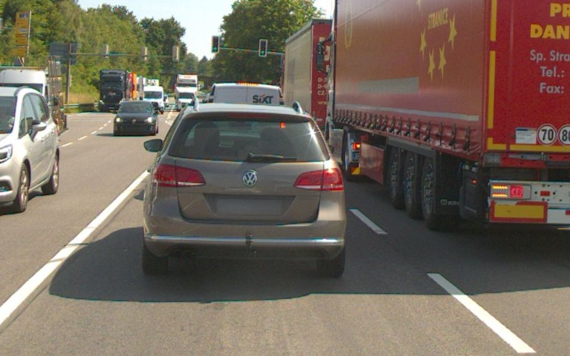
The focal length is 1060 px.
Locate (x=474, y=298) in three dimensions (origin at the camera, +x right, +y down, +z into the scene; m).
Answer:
(1.49, 0.89, 8.37)

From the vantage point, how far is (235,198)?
8.42 metres

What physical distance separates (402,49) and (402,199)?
2192 mm

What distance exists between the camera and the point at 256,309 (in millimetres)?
7773

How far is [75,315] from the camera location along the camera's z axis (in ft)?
24.4

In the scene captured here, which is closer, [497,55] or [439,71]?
[497,55]

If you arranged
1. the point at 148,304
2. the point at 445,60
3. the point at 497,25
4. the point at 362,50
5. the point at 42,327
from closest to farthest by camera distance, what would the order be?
the point at 42,327 → the point at 148,304 → the point at 497,25 → the point at 445,60 → the point at 362,50

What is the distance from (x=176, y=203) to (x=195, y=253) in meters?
0.62

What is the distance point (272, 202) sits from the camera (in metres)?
8.47

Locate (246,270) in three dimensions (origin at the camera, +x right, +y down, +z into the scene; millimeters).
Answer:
(-329, 755, 9181)

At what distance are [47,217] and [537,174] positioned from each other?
6.66m

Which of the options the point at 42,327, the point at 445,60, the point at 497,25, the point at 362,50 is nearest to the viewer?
the point at 42,327

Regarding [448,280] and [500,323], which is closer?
[500,323]

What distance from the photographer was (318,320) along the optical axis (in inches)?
303

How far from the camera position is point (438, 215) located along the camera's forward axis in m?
12.9

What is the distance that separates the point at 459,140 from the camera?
11.5m

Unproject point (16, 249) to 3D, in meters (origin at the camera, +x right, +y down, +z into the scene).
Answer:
(-2.73, 0.69, 10.75)

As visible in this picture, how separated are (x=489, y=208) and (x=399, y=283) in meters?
1.84

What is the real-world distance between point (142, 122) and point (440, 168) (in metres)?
32.7

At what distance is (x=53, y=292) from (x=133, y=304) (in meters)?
0.82

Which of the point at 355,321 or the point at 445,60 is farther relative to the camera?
the point at 445,60

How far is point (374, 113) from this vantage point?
17758mm

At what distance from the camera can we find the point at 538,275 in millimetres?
9812
